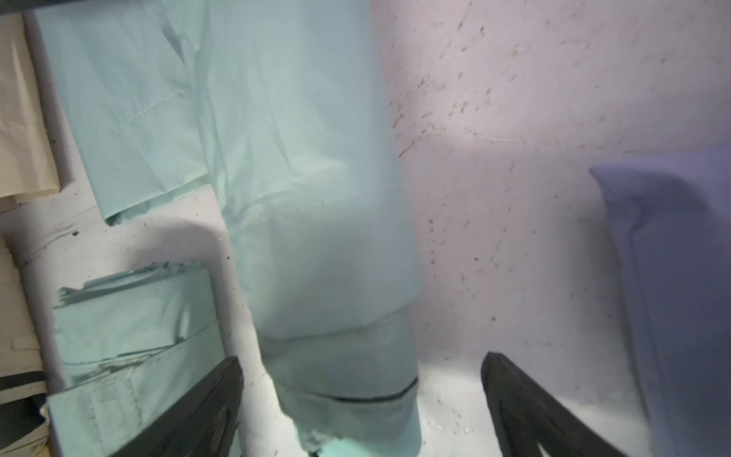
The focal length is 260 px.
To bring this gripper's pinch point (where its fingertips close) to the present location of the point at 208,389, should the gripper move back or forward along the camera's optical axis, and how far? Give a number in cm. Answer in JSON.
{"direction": "back", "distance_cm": 1.8}

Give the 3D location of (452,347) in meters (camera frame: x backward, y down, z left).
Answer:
(-0.115, 0.051, -0.042)

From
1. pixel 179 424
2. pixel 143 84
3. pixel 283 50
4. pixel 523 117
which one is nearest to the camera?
pixel 179 424

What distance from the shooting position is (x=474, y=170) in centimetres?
11.3

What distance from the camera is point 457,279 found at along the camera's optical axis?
0.115m

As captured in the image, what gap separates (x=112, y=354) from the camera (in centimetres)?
10.4

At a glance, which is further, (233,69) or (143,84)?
(143,84)

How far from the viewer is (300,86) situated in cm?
8.8

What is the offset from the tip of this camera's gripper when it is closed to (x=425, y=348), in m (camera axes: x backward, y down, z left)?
(-0.023, 0.002, -0.029)

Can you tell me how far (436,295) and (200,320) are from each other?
0.109 meters

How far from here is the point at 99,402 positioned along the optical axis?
0.329 ft

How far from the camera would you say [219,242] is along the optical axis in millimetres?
138

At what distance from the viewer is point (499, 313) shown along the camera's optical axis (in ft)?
0.366

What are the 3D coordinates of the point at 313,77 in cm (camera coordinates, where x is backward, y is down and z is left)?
(-8.9, -4.8, 1.6)

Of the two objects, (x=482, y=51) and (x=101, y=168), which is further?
(x=101, y=168)

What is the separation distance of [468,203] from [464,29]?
0.072 m

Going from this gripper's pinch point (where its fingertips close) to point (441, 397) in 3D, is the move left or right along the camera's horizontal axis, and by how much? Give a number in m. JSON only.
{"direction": "right", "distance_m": 0.036}

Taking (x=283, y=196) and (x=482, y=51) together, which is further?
(x=482, y=51)

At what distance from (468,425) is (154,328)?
0.142m

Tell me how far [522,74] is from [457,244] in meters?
0.073

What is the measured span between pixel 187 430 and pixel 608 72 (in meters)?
0.185

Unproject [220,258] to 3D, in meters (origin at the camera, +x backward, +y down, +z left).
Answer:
(-0.137, 0.016, 0.075)

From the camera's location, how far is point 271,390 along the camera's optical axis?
132mm

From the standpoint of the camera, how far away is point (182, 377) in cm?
11.0

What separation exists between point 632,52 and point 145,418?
0.778 ft

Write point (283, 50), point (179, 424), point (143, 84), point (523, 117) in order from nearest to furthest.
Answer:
point (179, 424)
point (283, 50)
point (523, 117)
point (143, 84)

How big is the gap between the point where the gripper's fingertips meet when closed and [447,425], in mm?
56
